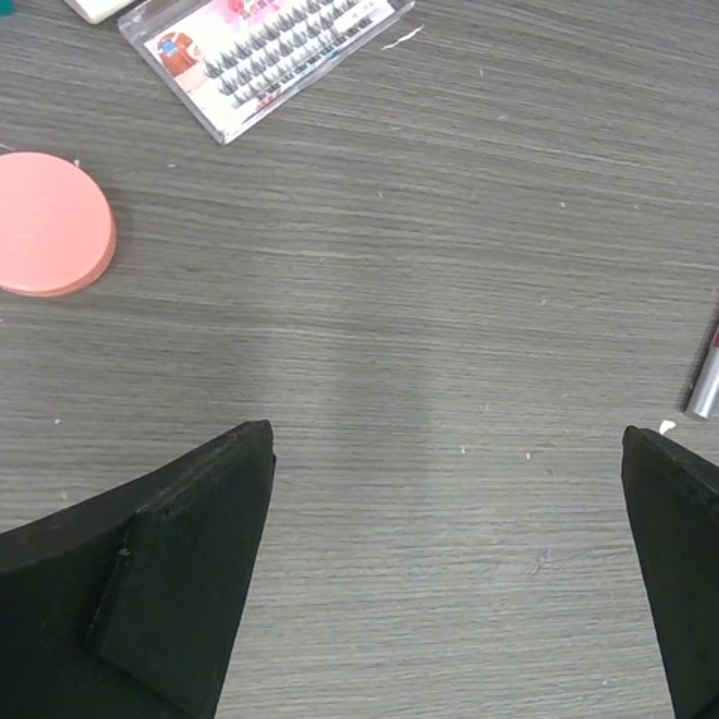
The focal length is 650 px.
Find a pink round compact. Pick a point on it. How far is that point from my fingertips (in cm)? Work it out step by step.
Where the fingertips would meet: at (446, 441), depth: about 14.9 cm
Pink round compact: at (30, 216), depth: about 24.7 cm
Forward = object depth - fingertip depth = 24.7 - 14.9 = 9.8 cm
Right of the fingertips: about -16.2 cm
Down from the fingertips: about -7.5 cm
Distance = sqrt(forward^2 + right^2 + down^2) = sqrt(9.8^2 + (-16.2)^2 + (-7.5)^2) = 20.4 cm
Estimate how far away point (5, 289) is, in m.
0.253
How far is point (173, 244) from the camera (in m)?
0.277
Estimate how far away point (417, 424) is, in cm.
30.7
